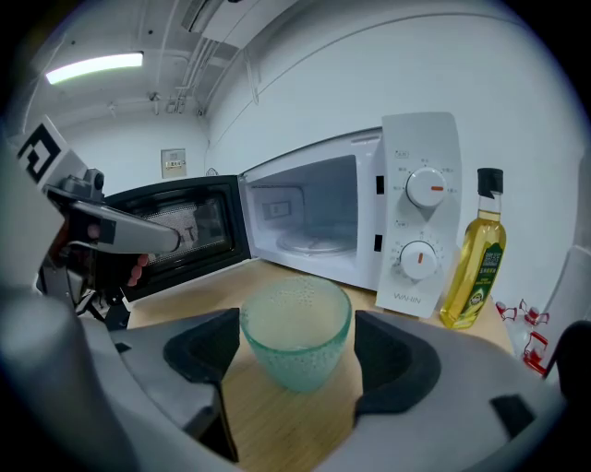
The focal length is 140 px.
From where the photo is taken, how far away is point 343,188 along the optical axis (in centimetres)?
43.8

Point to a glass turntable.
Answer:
(309, 243)

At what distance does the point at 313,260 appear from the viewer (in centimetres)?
26.7

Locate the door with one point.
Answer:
[185,230]

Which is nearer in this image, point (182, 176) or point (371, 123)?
point (371, 123)

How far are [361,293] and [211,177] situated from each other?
39.3 cm

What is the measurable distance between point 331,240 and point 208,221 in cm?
32.6

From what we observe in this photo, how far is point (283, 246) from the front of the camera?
345mm

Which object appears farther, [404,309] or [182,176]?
[182,176]

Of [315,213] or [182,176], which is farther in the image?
[182,176]

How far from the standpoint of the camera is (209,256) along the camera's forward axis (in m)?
0.322

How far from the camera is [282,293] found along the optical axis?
0.103 metres

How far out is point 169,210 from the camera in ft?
0.814

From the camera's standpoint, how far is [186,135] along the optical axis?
1793 mm

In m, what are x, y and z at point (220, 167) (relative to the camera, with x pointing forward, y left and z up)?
(1.900, 1.180, 1.122)

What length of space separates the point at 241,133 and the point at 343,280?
1873 millimetres

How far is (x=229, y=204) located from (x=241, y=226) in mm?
66

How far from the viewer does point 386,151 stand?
0.116 metres

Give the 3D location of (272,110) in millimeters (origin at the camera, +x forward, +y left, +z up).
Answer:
(977, 200, 1149)
